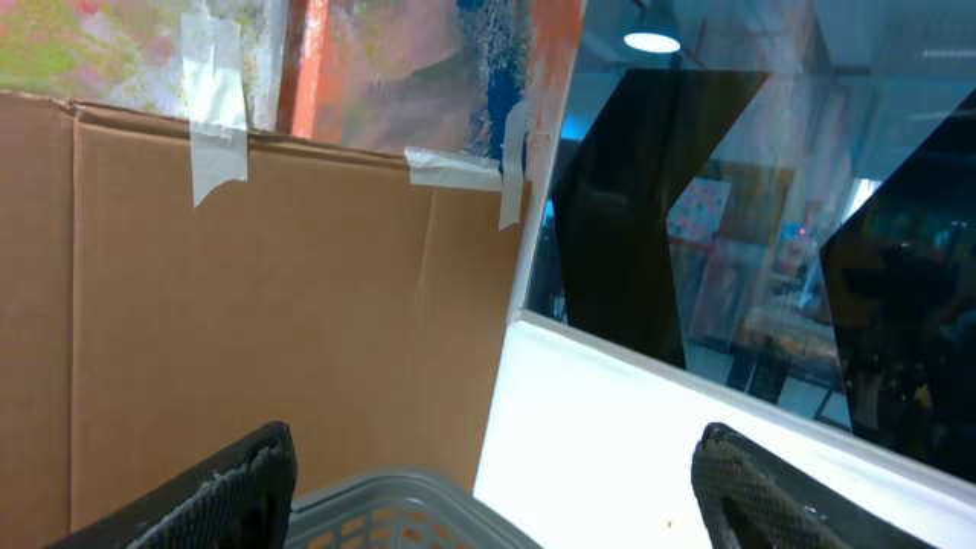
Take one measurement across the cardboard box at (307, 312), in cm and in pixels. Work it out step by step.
True size: about 59.1 cm
Opposite edges: (51, 312), (505, 312)
Size in the image = 505 - 51 = 454 px
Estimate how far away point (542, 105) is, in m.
0.788
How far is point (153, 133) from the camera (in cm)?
40.3
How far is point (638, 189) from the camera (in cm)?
76.4
